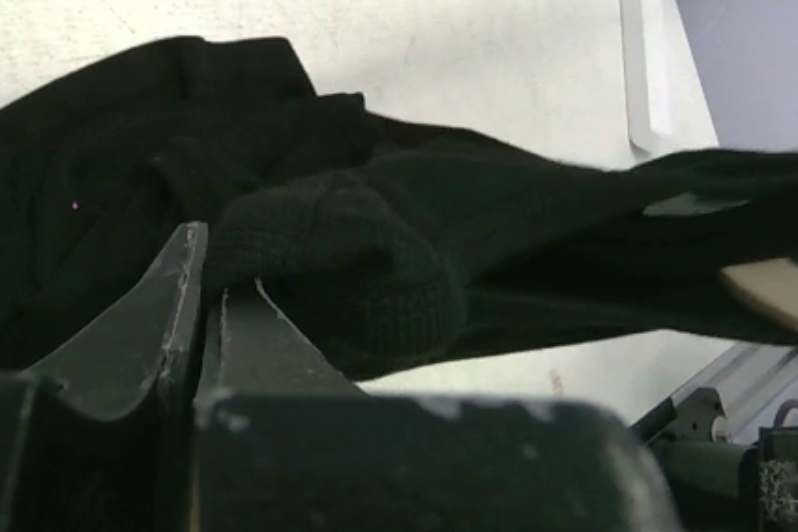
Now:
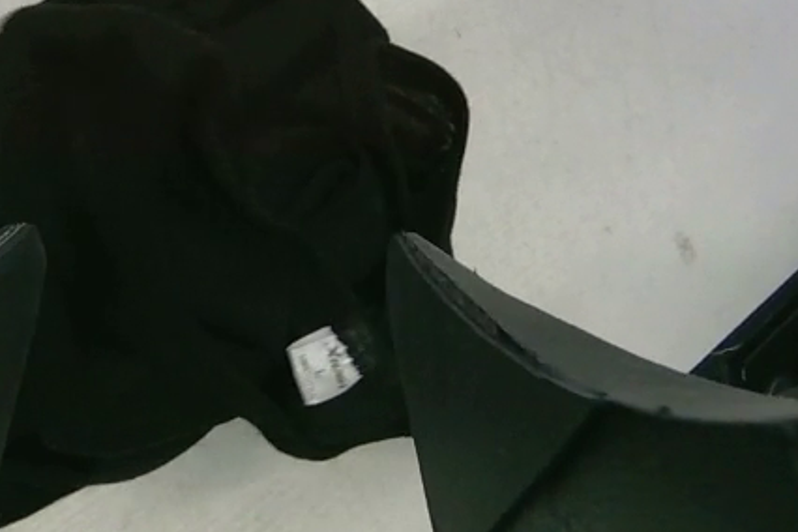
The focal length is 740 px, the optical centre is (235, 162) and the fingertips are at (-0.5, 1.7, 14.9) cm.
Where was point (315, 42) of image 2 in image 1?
[336, 125]
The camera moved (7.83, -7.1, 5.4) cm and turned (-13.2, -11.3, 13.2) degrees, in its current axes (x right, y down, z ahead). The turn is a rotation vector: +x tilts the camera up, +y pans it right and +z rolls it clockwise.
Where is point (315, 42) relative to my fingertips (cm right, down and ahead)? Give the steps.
Same point in image 1: (336, 125)
Lens distortion: small
With the camera's turn undone = (336, 125) rotated by (13.2, 11.3, -13.2) degrees = (465, -99)
Disparity in x = 465 - 315 = 150 px
Pixels from centre = 465 - 235 = 230 px
Depth = (focal length · move right - pixels from centre · move ahead) / disparity = (740 · 7.83 - 230 · 5.4) / 150 = (5794.2 - 1242) / 150 = 4552.2 / 150 = 30.3 cm
Right of the camera = (x - centre x) · depth / focal length = (315 - 235) · 30.3 / 740 = 3.3 cm
Down from the camera = (y - centre y) · depth / focal length = (42 - 162) · 30.3 / 740 = -4.9 cm
Offset = (right, down, depth) - fingertips = (3.3, -4.9, 30.3) - (-0.5, 1.7, 14.9) = (3.8, -6.6, 15.4) cm
Between the fingers? no
